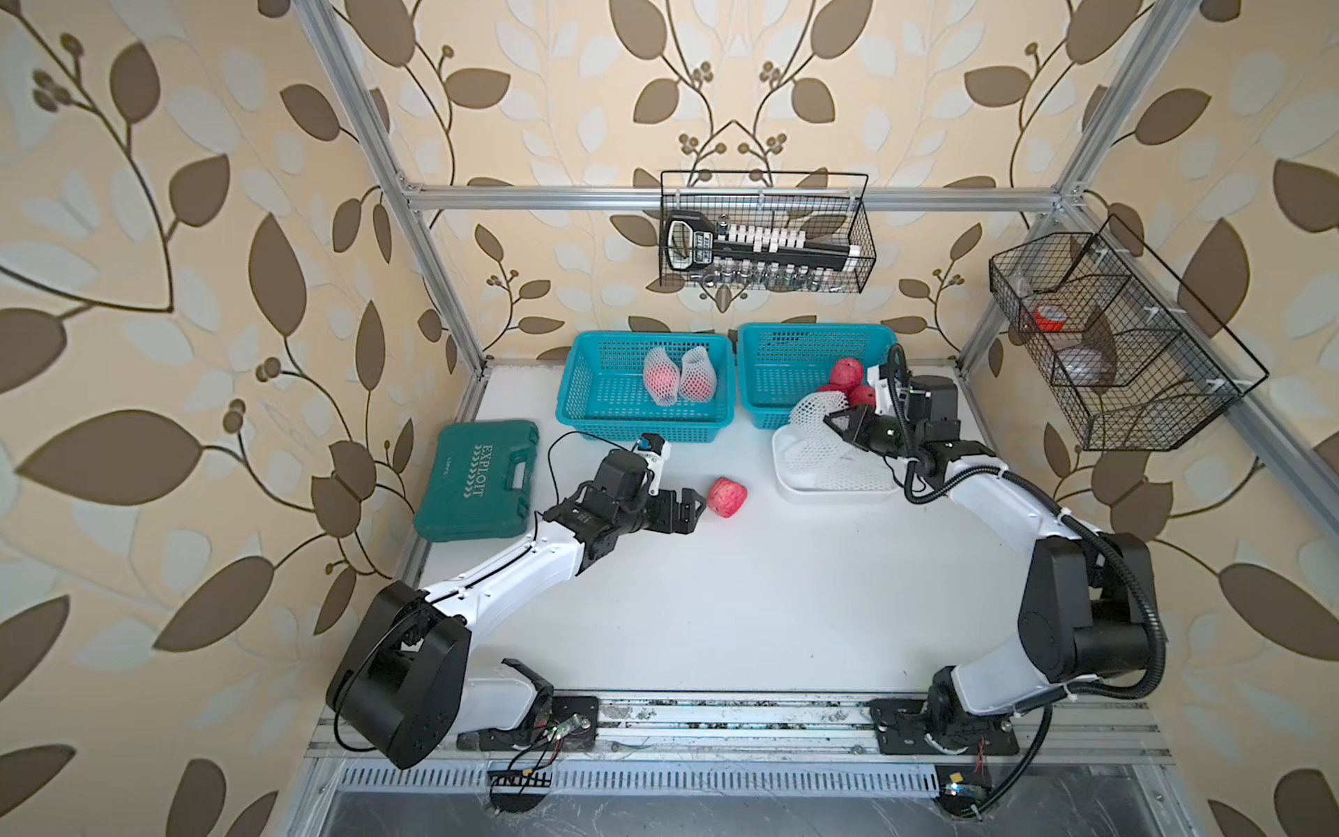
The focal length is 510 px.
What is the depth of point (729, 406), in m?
1.014
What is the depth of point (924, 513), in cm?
98.6
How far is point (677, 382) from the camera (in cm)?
111.8
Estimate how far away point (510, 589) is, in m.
0.504
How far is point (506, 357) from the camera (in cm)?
127.4
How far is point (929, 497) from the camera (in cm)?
61.7
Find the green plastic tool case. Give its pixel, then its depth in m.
(480, 483), 0.965 m
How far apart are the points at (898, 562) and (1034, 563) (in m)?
0.442
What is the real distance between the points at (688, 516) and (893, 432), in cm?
33.2
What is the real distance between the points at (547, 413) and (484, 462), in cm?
15.3
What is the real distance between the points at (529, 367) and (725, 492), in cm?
58.9
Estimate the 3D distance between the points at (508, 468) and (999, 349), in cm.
109.1
